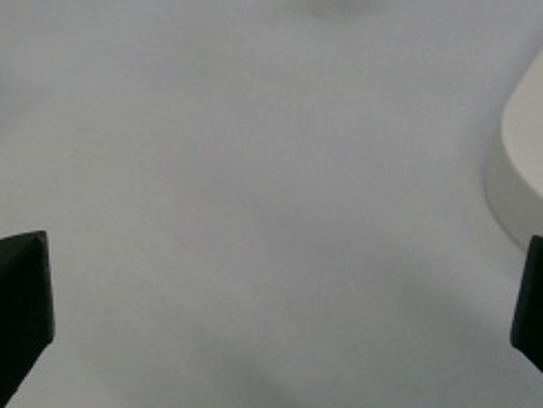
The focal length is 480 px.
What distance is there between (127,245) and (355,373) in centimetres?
11.4

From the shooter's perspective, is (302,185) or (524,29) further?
(524,29)

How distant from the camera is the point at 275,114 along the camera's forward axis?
25.6cm

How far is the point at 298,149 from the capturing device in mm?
238

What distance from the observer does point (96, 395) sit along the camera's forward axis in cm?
17.6

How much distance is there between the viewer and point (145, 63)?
0.997ft

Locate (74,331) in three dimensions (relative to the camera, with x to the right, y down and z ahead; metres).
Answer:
(-0.082, 0.053, 0.193)

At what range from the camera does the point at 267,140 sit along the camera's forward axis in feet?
0.806

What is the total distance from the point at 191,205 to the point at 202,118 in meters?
0.060

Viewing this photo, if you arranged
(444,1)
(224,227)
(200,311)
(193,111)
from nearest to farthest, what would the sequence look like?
1. (200,311)
2. (224,227)
3. (193,111)
4. (444,1)

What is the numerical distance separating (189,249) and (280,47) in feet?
0.479

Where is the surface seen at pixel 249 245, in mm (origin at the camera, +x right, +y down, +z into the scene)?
(-10, 18, 208)

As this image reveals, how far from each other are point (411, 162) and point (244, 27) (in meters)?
0.152

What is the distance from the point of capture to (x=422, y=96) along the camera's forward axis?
0.817ft

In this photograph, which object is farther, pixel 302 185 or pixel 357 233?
pixel 302 185

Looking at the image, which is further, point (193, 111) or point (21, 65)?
point (21, 65)

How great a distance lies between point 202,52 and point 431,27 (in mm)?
135

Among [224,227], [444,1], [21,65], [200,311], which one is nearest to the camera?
[200,311]

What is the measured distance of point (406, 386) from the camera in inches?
6.50

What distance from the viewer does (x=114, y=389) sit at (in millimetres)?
177

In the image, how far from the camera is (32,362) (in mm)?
81

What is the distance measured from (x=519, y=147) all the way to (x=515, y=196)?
18 millimetres

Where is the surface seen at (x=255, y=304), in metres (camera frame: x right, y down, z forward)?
(-0.006, 0.040, 0.191)
